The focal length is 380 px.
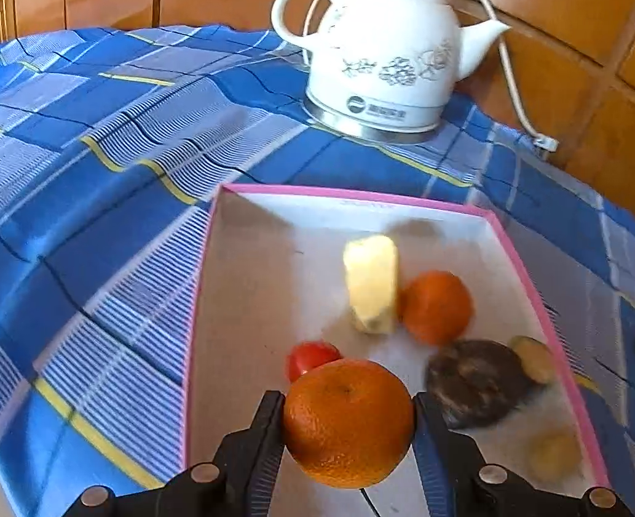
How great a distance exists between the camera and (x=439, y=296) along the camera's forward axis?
179mm

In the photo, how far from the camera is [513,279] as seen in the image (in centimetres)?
21.8

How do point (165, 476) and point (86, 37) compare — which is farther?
point (86, 37)

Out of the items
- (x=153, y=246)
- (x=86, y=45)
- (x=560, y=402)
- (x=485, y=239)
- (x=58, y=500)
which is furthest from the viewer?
(x=86, y=45)

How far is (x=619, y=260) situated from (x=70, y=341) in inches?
19.21

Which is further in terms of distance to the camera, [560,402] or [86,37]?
[86,37]

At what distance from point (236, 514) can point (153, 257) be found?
0.182 meters

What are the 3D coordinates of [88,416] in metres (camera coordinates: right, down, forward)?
(-0.109, 0.069, 0.142)

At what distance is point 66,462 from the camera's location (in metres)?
0.128

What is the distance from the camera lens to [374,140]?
357 millimetres

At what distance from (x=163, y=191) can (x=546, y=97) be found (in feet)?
1.575

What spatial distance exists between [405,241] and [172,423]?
0.599 ft

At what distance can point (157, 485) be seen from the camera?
0.128 metres

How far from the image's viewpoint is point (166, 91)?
332 millimetres

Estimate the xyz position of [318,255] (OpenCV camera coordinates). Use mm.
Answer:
(1, -2, 231)

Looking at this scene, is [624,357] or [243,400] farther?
[624,357]

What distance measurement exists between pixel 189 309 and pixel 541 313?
0.200m

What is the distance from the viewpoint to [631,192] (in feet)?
1.354

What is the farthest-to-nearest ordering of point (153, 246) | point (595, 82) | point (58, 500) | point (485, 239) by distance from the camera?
point (595, 82) > point (485, 239) > point (153, 246) > point (58, 500)

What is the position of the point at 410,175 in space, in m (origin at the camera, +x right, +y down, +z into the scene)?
(0.080, -0.074, 0.319)

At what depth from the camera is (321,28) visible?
12.90 inches

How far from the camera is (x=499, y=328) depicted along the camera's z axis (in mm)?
213

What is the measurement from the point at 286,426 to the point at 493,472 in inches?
2.35
